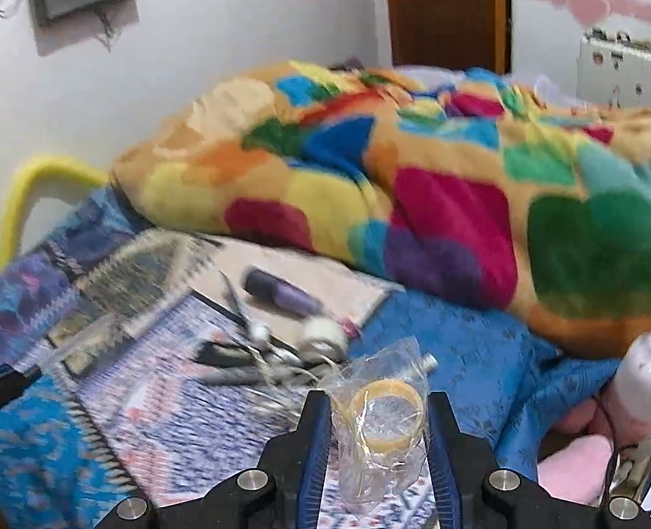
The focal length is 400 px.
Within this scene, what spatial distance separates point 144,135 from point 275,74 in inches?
34.03

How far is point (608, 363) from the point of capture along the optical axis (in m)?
0.282

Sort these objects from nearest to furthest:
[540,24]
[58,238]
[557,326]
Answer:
[557,326]
[58,238]
[540,24]

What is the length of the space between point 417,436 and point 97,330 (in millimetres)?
408

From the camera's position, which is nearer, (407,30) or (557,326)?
(557,326)

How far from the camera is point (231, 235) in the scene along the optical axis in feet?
1.772

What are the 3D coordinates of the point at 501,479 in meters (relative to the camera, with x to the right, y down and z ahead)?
(0.036, 0.044, 0.068)

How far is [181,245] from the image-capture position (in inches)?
20.13

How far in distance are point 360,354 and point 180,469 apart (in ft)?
0.555

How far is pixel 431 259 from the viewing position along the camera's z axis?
0.394 metres

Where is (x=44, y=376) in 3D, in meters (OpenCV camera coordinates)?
(-0.327, 0.114, 0.362)

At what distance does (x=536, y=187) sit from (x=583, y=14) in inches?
66.85

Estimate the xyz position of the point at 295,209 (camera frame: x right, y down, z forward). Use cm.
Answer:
(-3.7, -6.7, 48.8)

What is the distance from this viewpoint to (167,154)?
68.7 cm

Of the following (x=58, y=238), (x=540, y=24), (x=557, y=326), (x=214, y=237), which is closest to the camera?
(x=557, y=326)

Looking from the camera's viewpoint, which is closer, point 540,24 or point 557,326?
point 557,326

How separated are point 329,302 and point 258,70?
2.194 feet

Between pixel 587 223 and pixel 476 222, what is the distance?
0.376 feet

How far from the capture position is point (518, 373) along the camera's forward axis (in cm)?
27.3

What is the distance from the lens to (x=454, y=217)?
388 millimetres

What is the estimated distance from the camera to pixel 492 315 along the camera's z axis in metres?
0.332

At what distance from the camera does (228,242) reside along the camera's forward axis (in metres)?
0.485
